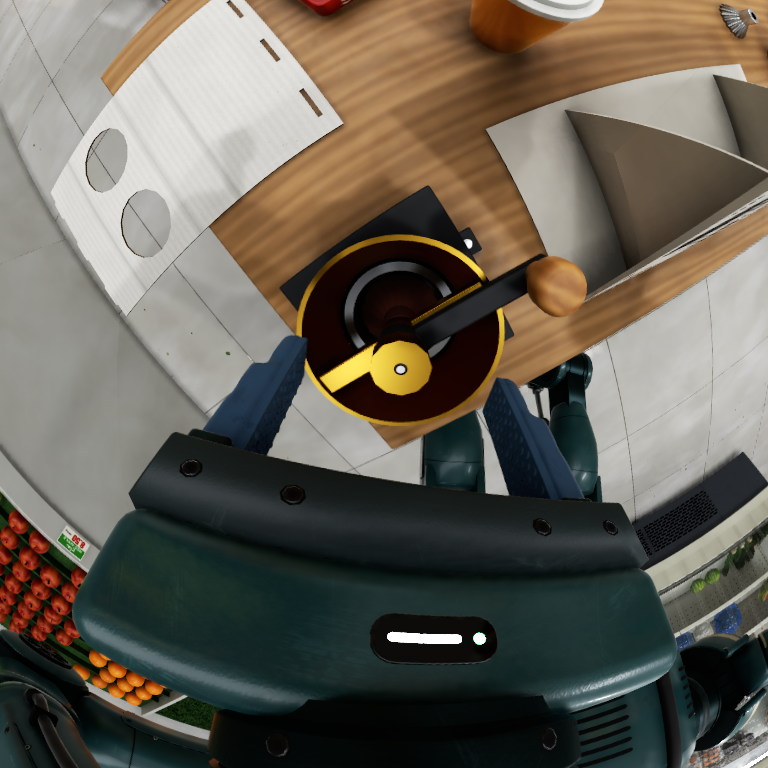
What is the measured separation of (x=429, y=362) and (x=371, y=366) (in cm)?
2.8

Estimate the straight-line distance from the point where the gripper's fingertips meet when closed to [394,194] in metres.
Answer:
0.197

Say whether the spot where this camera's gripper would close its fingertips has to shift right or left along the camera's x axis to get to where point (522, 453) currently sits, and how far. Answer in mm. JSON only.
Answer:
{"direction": "right", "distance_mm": 41}

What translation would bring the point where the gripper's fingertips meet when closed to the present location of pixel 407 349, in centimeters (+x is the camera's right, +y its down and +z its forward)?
(0.4, -1.3, 0.5)

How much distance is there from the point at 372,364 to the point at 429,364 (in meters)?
0.027

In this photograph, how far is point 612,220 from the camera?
25.3 cm

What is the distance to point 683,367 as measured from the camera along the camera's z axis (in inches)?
45.87

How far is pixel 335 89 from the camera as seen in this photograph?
0.701 feet

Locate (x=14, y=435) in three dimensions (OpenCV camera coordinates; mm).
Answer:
(-1118, 156, 579)

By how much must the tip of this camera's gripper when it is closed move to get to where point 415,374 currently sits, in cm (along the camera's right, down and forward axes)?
(0.8, -0.1, 1.2)

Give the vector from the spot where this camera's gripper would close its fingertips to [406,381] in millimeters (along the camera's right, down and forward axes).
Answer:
(4, 2, 14)

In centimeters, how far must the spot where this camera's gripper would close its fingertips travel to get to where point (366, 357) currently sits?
5.0

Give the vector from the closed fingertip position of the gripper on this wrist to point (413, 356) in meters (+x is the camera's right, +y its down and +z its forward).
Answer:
(0.007, -0.009, 0.007)

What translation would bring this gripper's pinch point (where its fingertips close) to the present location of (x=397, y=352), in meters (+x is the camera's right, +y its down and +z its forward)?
(-0.001, -0.011, 0.006)

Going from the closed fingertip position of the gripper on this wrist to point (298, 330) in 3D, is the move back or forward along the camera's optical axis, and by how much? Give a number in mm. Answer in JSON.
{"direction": "forward", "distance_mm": 37}

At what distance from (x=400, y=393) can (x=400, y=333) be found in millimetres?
30

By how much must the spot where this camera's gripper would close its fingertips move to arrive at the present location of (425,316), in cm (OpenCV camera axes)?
(1.5, -3.3, 3.0)

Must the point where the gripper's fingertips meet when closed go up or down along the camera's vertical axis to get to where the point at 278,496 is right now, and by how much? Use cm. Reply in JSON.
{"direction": "down", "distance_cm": 2.4}

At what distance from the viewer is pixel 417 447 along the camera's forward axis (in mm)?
1438

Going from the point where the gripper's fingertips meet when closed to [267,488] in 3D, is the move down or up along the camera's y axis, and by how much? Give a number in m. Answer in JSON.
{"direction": "down", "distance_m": 0.023}
